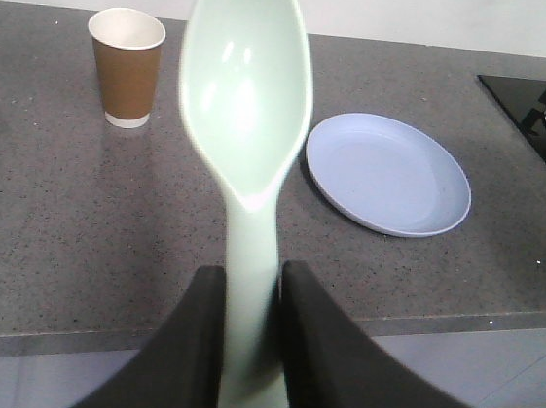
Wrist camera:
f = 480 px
Q1. Tell me how far into the scene pixel (304, 96) sits, measured from the camera.
A1. 0.139 m

Q2. camera to pixel (112, 214) distance pls
A2. 0.530 m

Q3. Distance of pixel (119, 24) from the lens?
A3. 0.583 m

Q4. Work out how far pixel (132, 27) is from the camera's viewpoint.
A4. 0.587 m

Q5. Compare pixel (537, 67) with pixel (66, 278): which one is closer to the camera?
A5. pixel (66, 278)

Q6. Kindly provide the distance between pixel (66, 278) and pixel (119, 24).
A6. 0.319 m

